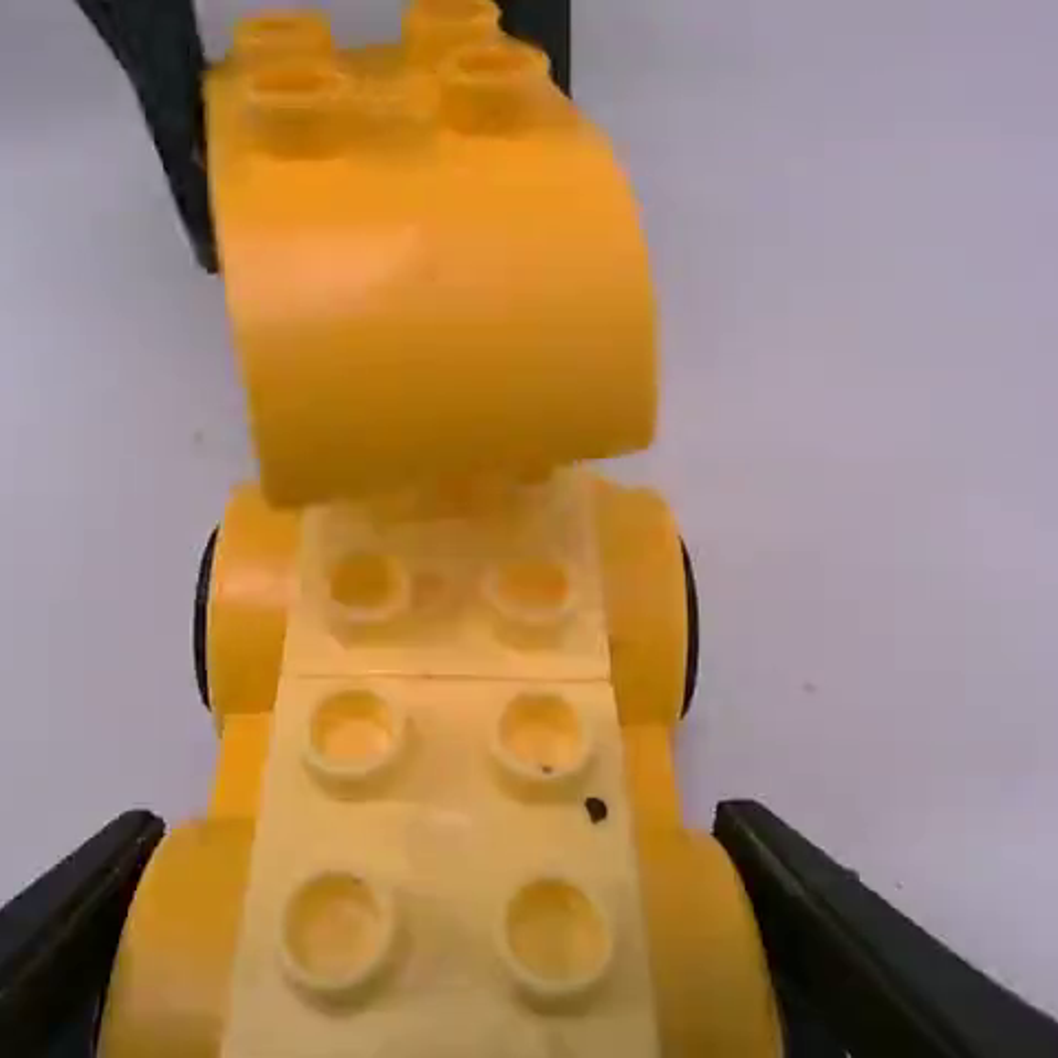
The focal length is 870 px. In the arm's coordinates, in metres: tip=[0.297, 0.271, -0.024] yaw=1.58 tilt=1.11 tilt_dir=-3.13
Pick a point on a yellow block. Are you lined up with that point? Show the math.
Yellow block: pixel (433, 254)
Where the gripper would land if lowered vertically: (445, 855)
Error right in the image ≈ 0.000 m
Error up in the image ≈ 0.025 m
Image right, in the arm's axes = (cos(yaw), sin(yaw)) = (cos(1.58), sin(1.58)) = (-0.009, 1.000)
Image up, in the arm's axes = (-sin(yaw), cos(yaw)) = (-1.000, -0.009)
Move = error right · image right + error up · image up = 0.000 · (-0.009, 1.000) + 0.025 · (-1.000, -0.009) = (-0.025, 0.000) m
Goal = tip + move = (0.297, 0.271) + (-0.025, 0.000) = (0.272, 0.271) m
Length of the move = √((-0.025)² + 0.000²) = 0.025 m
Lined up (within 0.02 m)? 0.025 ≥ 0.02, so no
